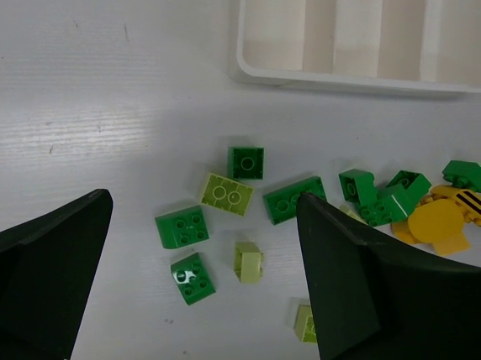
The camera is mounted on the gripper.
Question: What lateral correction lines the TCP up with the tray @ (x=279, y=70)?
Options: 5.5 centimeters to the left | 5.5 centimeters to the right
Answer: 5.5 centimeters to the right

